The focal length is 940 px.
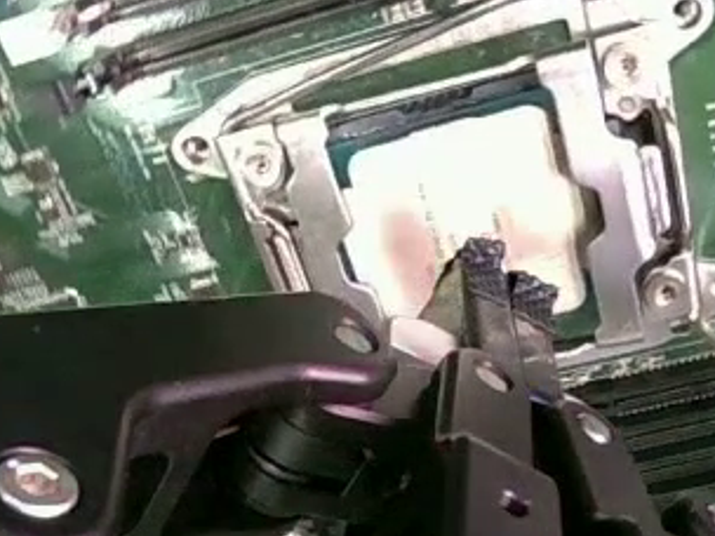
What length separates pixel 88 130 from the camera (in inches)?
7.36

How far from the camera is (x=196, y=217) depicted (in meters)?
0.19

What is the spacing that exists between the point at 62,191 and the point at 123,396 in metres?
0.12

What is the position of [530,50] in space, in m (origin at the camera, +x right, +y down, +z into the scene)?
(0.031, -0.039, 0.172)

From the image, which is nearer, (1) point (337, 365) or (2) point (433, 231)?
(1) point (337, 365)

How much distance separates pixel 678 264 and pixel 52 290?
0.13m

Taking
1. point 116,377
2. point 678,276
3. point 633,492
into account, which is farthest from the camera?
point 678,276

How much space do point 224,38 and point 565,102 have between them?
62 millimetres

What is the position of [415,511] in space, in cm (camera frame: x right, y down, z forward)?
(0.6, 2.5, 9.5)

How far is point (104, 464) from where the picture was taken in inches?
2.99

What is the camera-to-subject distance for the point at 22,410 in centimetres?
7.7

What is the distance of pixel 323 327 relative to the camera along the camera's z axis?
0.366 ft

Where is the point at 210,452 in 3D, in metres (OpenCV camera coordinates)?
(-0.017, 0.021, 0.108)

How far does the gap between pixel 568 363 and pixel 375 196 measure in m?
0.06

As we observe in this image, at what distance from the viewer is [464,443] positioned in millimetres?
97

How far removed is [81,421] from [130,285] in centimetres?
12.4

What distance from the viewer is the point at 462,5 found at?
0.558ft

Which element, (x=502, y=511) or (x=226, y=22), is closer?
(x=502, y=511)

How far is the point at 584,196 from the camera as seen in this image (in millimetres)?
175

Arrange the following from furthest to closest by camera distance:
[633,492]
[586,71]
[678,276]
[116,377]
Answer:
[678,276] > [586,71] > [633,492] > [116,377]

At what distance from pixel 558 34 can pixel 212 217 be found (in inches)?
2.97

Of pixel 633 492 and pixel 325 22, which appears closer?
pixel 633 492

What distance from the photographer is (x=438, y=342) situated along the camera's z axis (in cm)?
13.7
